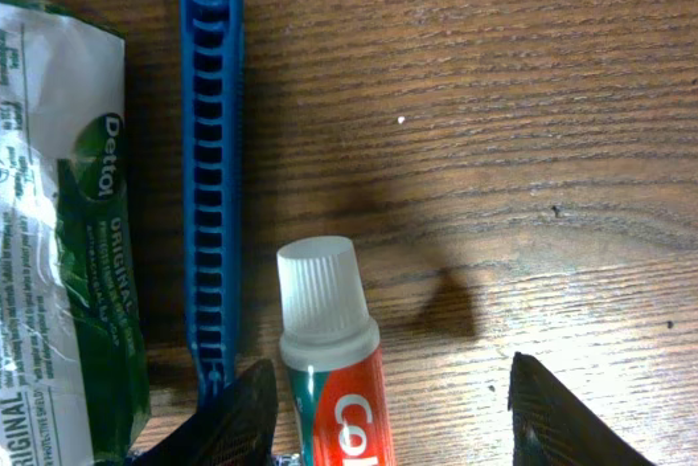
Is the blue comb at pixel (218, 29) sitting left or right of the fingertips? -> Left.
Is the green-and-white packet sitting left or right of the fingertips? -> Left.
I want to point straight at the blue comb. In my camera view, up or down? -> Up.
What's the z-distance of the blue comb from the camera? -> Approx. 8.3 centimetres.
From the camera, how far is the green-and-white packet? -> Approx. 7.7 centimetres.
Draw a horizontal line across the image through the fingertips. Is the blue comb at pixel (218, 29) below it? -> No.
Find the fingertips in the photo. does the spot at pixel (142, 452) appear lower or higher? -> Lower.
